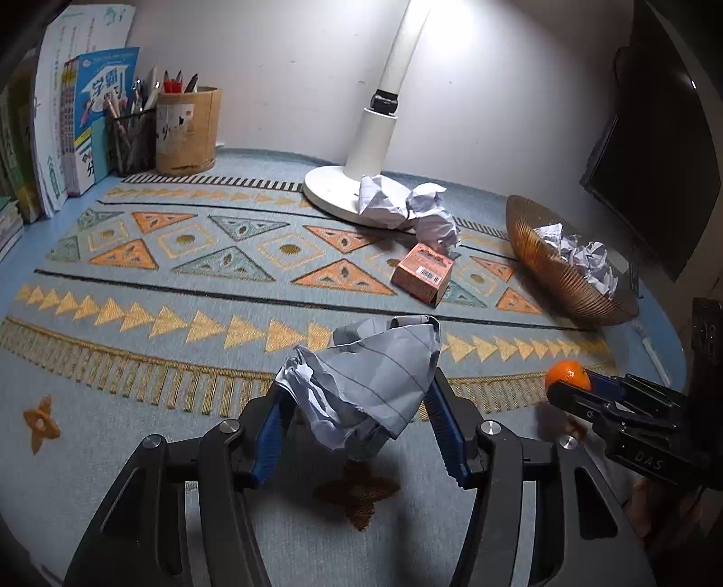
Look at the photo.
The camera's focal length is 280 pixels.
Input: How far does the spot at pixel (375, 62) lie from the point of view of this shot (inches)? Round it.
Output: about 11 in
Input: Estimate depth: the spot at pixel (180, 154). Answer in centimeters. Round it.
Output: about 27 cm
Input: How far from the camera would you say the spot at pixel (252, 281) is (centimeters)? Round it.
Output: about 20 cm
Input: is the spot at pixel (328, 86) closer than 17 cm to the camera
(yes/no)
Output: no
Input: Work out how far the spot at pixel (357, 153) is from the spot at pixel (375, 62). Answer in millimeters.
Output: about 157 mm
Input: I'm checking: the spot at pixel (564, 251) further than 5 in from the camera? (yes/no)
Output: yes
